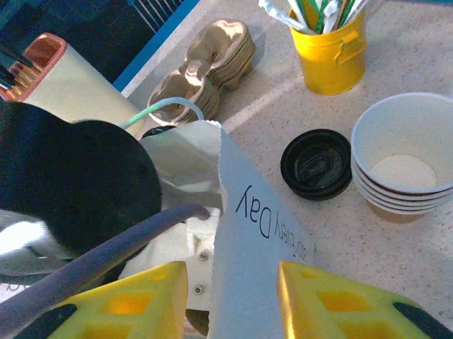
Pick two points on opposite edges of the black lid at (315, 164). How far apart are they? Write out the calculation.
True size ≈ 9.3 cm
Edges: (314, 129), (317, 200)
Size in pixels = √((317 - 314)² + (200 - 129)²) = 71 px
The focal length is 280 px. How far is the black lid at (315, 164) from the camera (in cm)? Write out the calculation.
Depth = focal length · true size / size in pixels = 280 · 9.3 / 71 = 36.7 cm
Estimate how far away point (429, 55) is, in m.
0.38
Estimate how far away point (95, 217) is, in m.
0.11
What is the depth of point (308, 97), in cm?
43.9
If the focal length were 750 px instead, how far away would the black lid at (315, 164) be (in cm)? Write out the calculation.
Depth = focal length · true size / size in pixels = 750 · 9.3 / 71 = 98.2 cm
